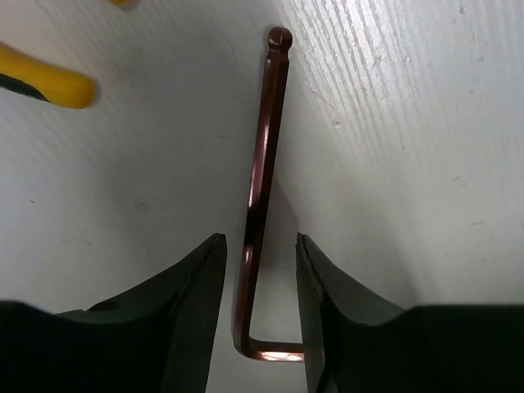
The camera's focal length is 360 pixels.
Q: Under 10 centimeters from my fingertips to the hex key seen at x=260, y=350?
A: yes
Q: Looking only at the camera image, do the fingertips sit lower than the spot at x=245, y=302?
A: no
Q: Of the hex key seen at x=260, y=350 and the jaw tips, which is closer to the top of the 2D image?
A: the jaw tips
